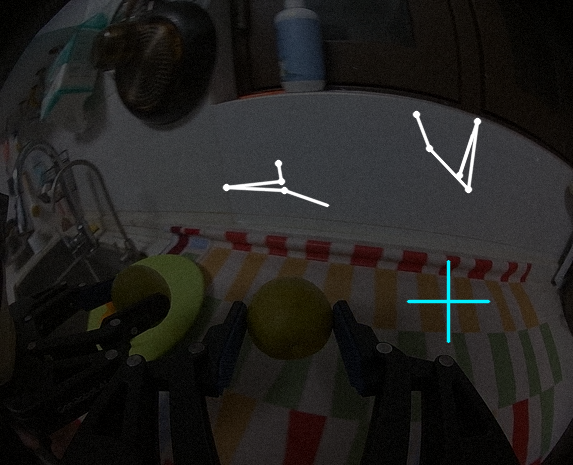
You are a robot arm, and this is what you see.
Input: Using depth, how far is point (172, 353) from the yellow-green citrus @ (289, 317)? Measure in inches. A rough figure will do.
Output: 8 inches
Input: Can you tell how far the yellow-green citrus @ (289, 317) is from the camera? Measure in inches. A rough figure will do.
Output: 4 inches
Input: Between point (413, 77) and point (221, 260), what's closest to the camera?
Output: point (413, 77)
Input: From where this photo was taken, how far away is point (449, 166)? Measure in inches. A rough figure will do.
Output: 9 inches
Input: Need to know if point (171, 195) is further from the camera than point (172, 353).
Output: yes
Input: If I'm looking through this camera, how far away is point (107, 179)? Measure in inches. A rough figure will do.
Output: 16 inches
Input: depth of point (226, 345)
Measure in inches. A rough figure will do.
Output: 3 inches
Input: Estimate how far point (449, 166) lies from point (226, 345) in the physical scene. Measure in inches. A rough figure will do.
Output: 12 inches
